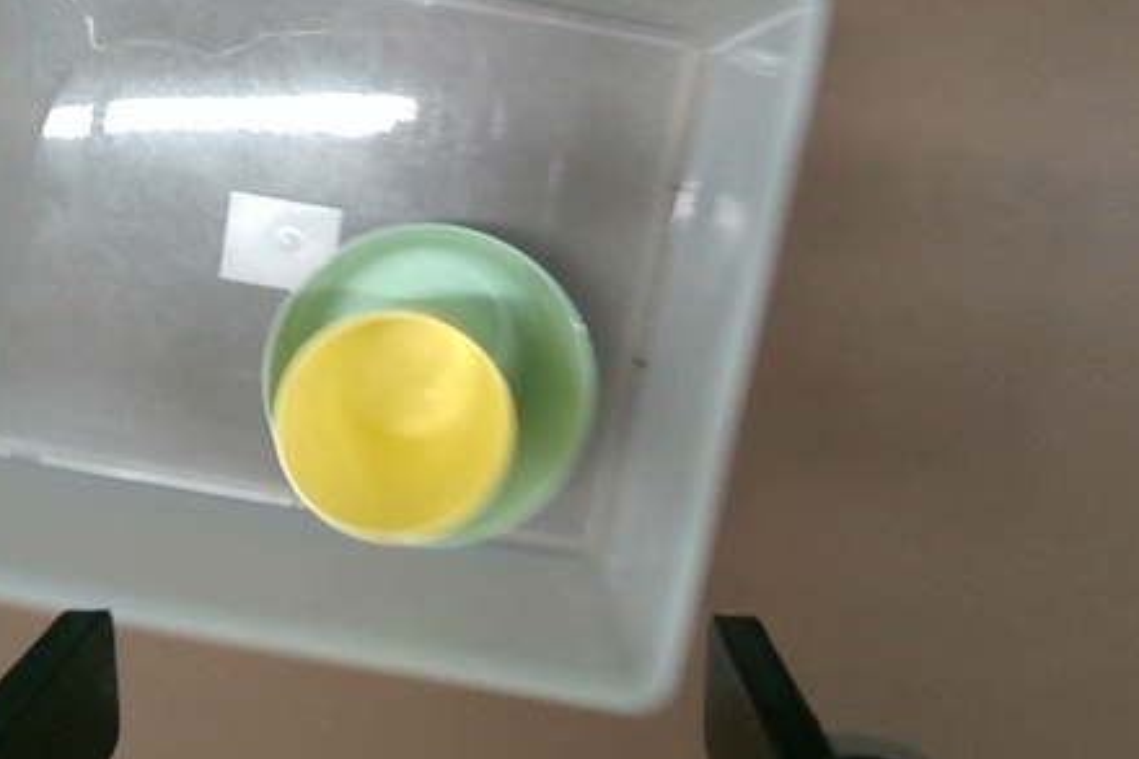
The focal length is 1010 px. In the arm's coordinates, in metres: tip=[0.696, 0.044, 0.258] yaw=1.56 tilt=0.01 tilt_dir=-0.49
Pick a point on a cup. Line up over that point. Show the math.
Cup: pixel (428, 361)
Spot straight below the gripper: (445, 439)
Error right in the image: about -0.005 m
Error up in the image: about 0.025 m
Image right, in the arm's axes = (cos(yaw), sin(yaw)) = (cos(1.56), sin(1.56)) = (0.011, 1.000)
Image up, in the arm's axes = (-sin(yaw), cos(yaw)) = (-1.000, 0.011)
Move = error right * image right + error up * image up = -0.005 * (0.011, 1.000) + 0.025 * (-1.000, 0.011) = (-0.025, -0.005) m
Target = tip + move = (0.696, 0.044) + (-0.025, -0.005) = (0.671, 0.039) m
Distance to move = sqrt((-0.025)^2 + (-0.005)^2) = 0.025 m
Lined up to begin with (within 0.02 m)? 0.025 >= 0.02, so no
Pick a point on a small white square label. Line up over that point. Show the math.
Small white square label: pixel (278, 239)
Spot straight below the gripper: (445, 439)
Error right in the image: about -0.070 m
Error up in the image: about 0.062 m
Image right, in the arm's axes = (cos(yaw), sin(yaw)) = (cos(1.56), sin(1.56)) = (0.011, 1.000)
Image up, in the arm's axes = (-sin(yaw), cos(yaw)) = (-1.000, 0.011)
Move = error right * image right + error up * image up = -0.070 * (0.011, 1.000) + 0.062 * (-1.000, 0.011) = (-0.063, -0.069) m
Target = tip + move = (0.696, 0.044) + (-0.063, -0.069) = (0.633, -0.025) m
Distance to move = sqrt((-0.063)^2 + (-0.069)^2) = 0.093 m
Lined up to begin with (within 0.02 m)? 0.093 >= 0.02, so no
